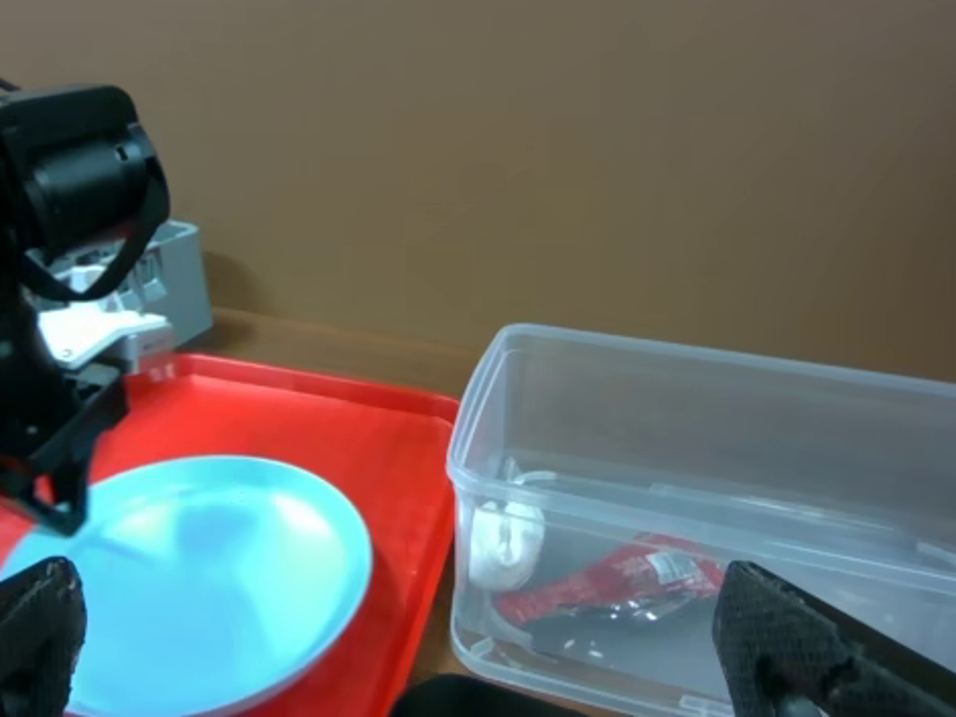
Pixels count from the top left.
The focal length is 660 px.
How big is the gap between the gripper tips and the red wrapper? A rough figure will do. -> approximately 24 cm
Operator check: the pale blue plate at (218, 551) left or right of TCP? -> left
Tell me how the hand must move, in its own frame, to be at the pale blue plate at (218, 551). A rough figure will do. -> 10 cm left, then 18 cm down, then 21 cm forward
